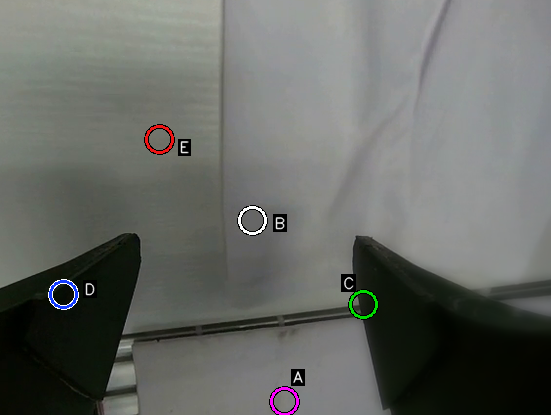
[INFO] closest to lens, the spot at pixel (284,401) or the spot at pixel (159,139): the spot at pixel (159,139)
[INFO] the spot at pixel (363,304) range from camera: 14 centimeters
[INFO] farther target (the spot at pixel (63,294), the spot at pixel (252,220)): the spot at pixel (252,220)
